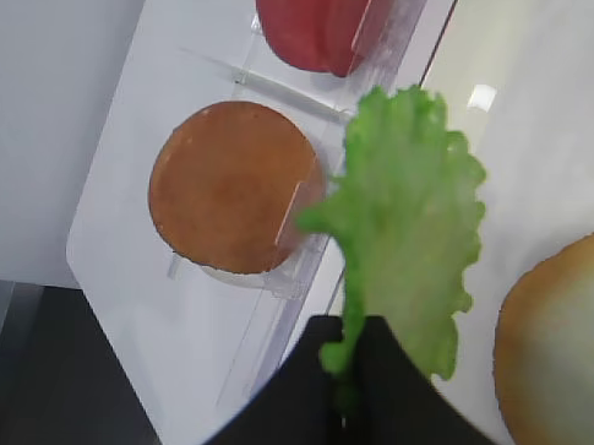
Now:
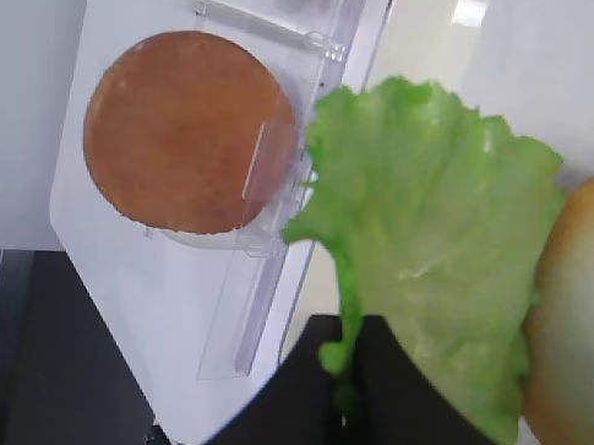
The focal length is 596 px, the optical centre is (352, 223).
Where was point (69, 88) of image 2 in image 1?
[101, 137]
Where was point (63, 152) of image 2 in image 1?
[88, 194]
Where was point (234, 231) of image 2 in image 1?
[264, 273]
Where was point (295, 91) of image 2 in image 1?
[326, 159]
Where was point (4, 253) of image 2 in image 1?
[15, 286]
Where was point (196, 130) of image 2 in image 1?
[243, 184]
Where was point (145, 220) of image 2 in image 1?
[192, 257]
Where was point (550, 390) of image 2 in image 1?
[534, 412]
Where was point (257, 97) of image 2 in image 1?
[296, 160]
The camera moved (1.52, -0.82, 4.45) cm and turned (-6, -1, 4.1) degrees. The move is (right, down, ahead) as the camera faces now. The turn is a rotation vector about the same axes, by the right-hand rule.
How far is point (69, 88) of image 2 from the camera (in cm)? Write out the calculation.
In image 1: (101, 137)
Lens distortion: small
With the camera's turn undone = (101, 137) rotated by (6, 1, -4.1) degrees = (101, 91)
Shift in x = 101 - 69 = 32 px
Pixels from centre = 101 - 352 = -251 px
Depth = (focal length · move right - pixels from centre · move ahead) / shift = (596 · 1.52 - (-251) · 4.45) / 32 = (905.92 - (-1116.95)) / 32 = 2022.87 / 32 = 63.2 cm
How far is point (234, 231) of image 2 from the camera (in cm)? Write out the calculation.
In image 1: (264, 273)
Lens distortion: small
With the camera's turn undone = (264, 273) rotated by (6, 1, -4.1) degrees = (276, 216)
Shift in x = 276 - 234 = 42 px
Pixels from centre = 276 - 352 = -76 px
Depth = (focal length · move right - pixels from centre · move ahead) / shift = (596 · 1.52 - (-76) · 4.45) / 42 = (905.92 - (-338.2)) / 42 = 1244.12 / 42 = 29.6 cm
